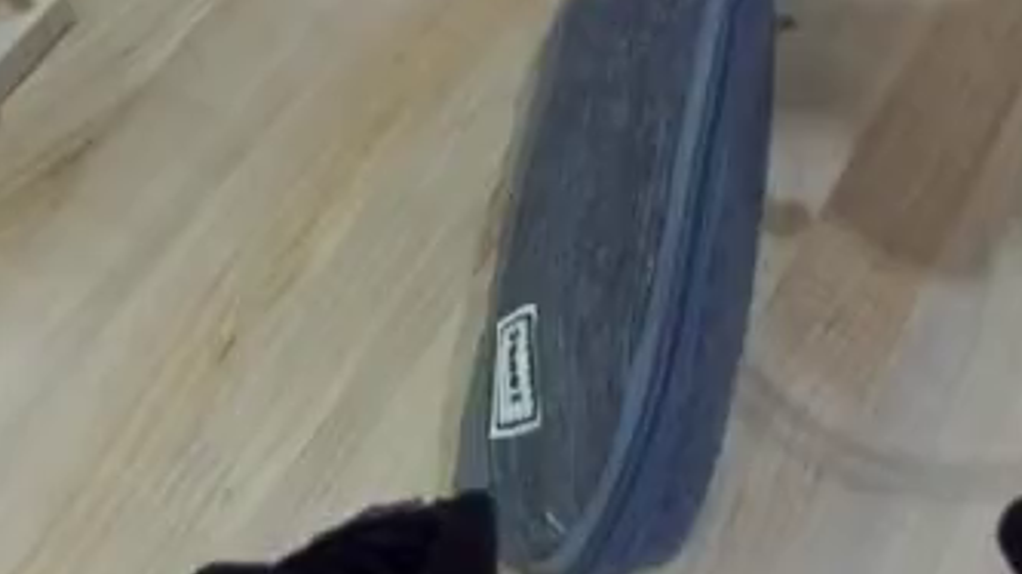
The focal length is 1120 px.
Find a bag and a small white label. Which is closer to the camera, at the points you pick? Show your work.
Bag: pixel (593, 425), depth: about 29.3 cm
Small white label: pixel (514, 409), depth: about 32.7 cm
Comparison: 29.3 < 32.7
Closer to the camera: bag
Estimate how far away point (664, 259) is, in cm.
28.6
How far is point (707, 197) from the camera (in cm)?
29.3
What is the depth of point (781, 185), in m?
0.411
